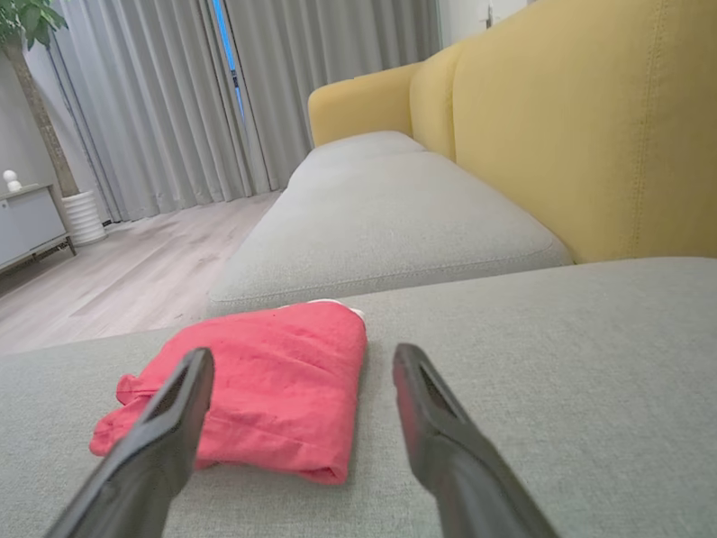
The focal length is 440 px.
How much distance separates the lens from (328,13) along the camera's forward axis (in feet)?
11.228

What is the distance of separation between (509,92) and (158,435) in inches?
40.31

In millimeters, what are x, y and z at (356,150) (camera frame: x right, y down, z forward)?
(-17, -490, 1954)

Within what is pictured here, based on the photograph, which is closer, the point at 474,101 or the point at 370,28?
the point at 474,101

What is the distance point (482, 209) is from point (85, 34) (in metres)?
3.903

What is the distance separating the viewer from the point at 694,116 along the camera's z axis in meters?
0.536

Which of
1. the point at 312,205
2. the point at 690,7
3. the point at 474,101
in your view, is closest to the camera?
the point at 690,7

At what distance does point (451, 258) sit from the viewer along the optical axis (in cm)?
64.9

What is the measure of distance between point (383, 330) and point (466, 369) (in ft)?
0.298

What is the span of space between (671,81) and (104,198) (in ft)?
13.742

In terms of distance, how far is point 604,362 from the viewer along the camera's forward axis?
0.305 metres

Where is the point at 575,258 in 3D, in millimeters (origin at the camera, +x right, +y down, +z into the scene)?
(313, -13, 699)

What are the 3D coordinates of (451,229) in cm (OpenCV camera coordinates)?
(13.8, -5.7, 70.8)

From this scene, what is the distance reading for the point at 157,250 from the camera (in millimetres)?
2509

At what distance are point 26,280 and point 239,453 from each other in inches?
116.03

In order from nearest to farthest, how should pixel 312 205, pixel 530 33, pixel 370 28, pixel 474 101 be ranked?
pixel 530 33 < pixel 312 205 < pixel 474 101 < pixel 370 28

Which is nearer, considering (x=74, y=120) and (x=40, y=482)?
(x=40, y=482)

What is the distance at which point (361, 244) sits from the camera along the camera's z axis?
0.708 meters

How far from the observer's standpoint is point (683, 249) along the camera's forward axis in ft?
1.920

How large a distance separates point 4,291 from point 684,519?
9.909 ft

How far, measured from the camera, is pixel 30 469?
264mm

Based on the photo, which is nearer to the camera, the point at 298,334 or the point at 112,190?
the point at 298,334

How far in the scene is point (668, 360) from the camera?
0.986ft
